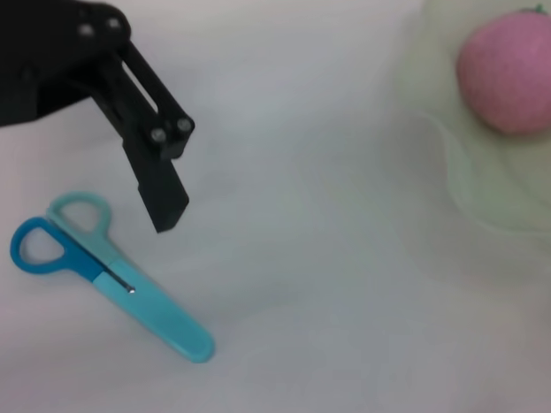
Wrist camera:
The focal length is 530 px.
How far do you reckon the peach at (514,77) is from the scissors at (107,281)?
8.7 inches
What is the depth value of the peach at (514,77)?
10.4 inches
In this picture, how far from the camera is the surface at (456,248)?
10.5 inches
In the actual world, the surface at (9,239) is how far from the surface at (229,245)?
4.6 inches
